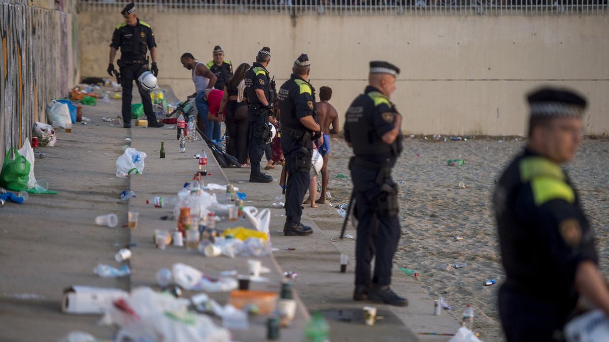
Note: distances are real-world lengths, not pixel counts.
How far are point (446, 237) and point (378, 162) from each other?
9.81 meters

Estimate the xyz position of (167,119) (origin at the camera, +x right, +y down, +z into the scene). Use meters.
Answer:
(-2.47, -0.93, 29.55)

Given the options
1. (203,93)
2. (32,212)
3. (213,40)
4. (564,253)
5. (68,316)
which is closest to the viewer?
(564,253)

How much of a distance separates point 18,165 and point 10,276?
568 centimetres

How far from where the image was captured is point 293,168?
1681cm

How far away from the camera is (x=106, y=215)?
15.7m

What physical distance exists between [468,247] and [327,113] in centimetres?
254

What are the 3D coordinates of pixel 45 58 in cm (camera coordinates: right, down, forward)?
(-464, -202, 2933)

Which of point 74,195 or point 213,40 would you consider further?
point 213,40

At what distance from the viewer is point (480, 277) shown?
1797cm

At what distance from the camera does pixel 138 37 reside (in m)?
25.7

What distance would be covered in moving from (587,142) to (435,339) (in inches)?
1443

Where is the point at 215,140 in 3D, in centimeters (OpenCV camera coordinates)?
(-158, -54, 2920)

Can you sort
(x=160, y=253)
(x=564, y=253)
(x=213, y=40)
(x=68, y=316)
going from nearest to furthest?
(x=564, y=253) < (x=68, y=316) < (x=160, y=253) < (x=213, y=40)

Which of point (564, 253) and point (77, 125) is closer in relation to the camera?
point (564, 253)

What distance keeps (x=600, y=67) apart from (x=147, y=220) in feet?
125

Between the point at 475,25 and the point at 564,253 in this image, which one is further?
the point at 475,25

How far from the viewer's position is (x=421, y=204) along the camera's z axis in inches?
1057

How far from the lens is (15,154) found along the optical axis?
17.2 m

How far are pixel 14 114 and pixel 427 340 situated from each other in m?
9.36

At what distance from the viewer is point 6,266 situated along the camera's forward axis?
11.8 metres

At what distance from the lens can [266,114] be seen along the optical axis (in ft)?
73.9

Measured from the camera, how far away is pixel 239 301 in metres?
9.39
